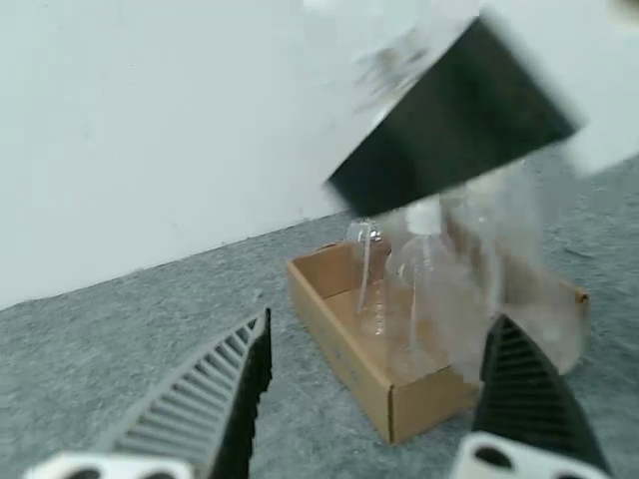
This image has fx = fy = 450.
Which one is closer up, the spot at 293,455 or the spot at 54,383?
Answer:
the spot at 293,455
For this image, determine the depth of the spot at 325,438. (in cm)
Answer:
26 centimetres
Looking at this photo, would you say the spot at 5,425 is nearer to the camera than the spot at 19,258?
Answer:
yep
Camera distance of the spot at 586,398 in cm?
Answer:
26 centimetres
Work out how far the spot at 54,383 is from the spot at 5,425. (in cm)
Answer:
4 centimetres
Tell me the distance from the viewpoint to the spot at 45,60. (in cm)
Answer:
38 centimetres
